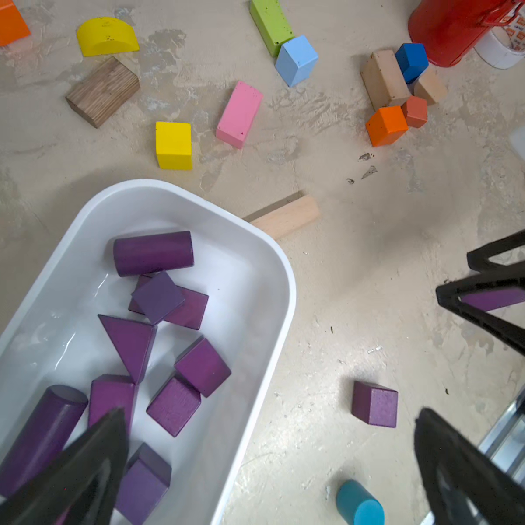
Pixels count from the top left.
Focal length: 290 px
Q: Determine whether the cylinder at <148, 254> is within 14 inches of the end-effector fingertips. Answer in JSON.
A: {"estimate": true}
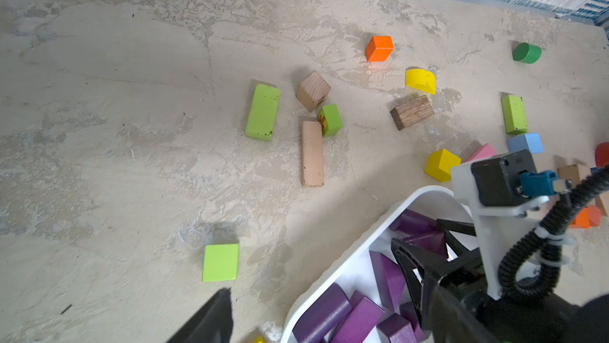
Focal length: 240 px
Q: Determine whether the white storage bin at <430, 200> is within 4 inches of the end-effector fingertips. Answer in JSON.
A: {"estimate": false}
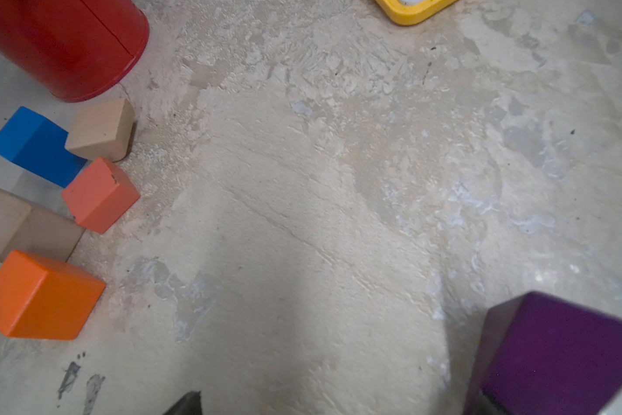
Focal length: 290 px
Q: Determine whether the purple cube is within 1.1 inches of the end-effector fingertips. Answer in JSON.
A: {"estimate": false}
